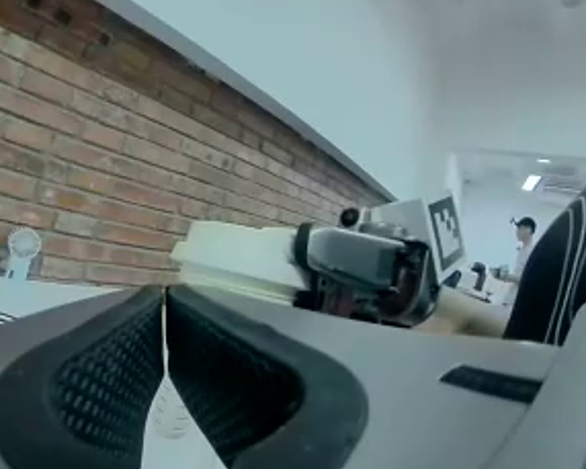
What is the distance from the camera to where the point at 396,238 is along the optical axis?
9.85 inches

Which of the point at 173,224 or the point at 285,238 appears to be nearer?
the point at 285,238

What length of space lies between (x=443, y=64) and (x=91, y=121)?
13.624 ft

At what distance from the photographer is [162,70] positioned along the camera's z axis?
68.8 cm

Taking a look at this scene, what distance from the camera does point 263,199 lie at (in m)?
1.24

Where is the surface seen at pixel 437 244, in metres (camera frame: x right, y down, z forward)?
(0.106, 0.011, 0.246)

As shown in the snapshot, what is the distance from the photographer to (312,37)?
40.38 inches

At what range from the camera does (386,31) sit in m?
1.68

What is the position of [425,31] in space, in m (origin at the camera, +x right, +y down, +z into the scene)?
(1.363, -1.707, 2.593)

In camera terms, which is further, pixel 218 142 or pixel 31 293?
pixel 218 142

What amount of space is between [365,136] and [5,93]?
1.57m

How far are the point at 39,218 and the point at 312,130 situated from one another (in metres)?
0.97

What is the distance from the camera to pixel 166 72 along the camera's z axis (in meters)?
0.70

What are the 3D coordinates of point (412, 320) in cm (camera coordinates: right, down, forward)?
(8.8, 6.4, 24.7)

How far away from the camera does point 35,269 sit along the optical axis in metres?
0.56

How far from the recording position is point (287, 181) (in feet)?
4.45

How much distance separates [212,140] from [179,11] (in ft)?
1.42

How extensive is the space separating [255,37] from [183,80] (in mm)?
247

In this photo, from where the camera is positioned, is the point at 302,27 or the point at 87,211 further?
the point at 302,27

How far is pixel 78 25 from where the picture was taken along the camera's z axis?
456mm

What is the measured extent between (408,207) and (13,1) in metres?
0.75

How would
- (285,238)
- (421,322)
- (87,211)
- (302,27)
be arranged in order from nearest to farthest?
1. (285,238)
2. (421,322)
3. (87,211)
4. (302,27)

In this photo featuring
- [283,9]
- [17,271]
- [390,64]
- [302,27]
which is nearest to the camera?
[17,271]
